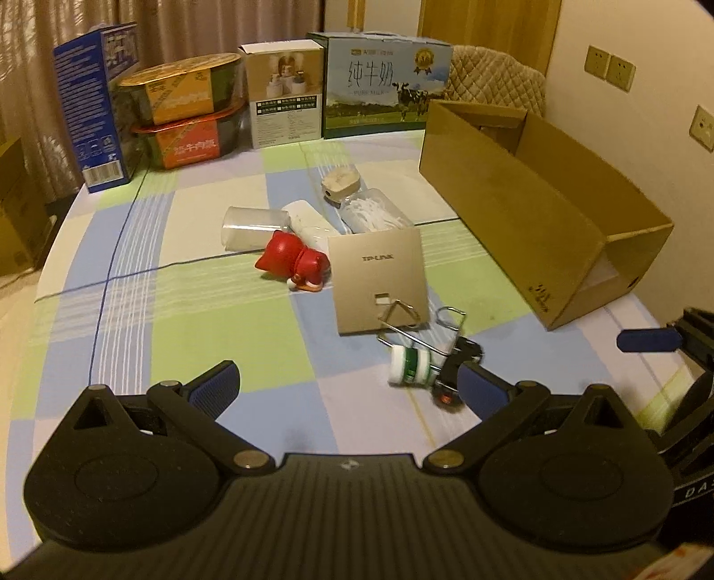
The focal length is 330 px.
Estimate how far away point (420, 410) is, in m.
0.252
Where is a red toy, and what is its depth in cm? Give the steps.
Pixel: (288, 258)
Endpoints: (266, 245), (323, 280)
Apparent span = √((323 − 266)² + (280 − 245)²) = 67 px
Actual span ≈ 6.7 cm
Depth = focal length × actual span / apparent span = 330 × 6.7 / 67 = 33.0 cm
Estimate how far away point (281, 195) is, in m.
0.452
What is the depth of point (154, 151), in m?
0.451
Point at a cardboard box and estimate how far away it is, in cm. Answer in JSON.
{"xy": [574, 234], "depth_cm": 25.2}
